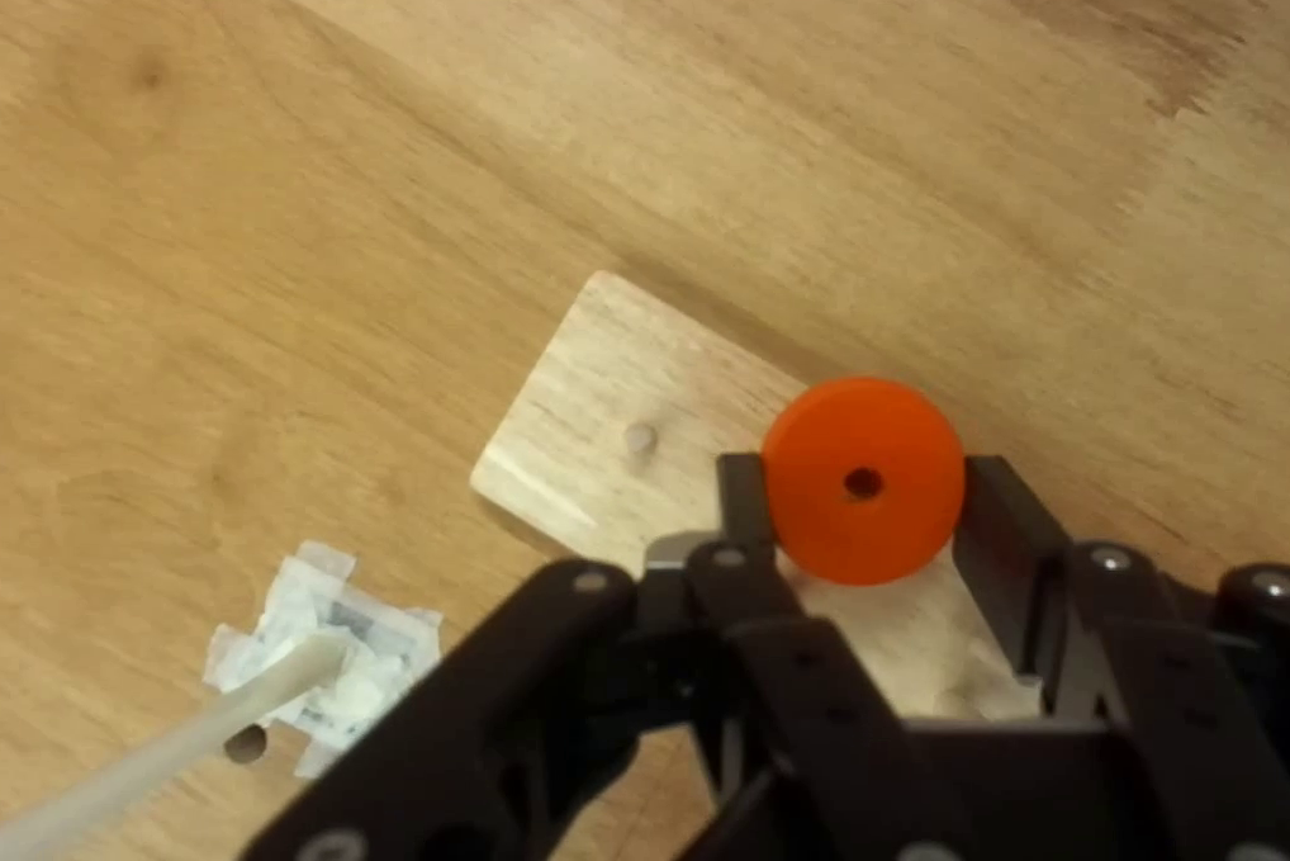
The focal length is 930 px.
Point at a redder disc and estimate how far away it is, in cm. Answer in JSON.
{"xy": [859, 446], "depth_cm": 16.4}
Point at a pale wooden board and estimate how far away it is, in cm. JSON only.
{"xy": [634, 368], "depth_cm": 19.3}
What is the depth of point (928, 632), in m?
0.19
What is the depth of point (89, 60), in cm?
21.4
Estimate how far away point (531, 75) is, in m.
0.21
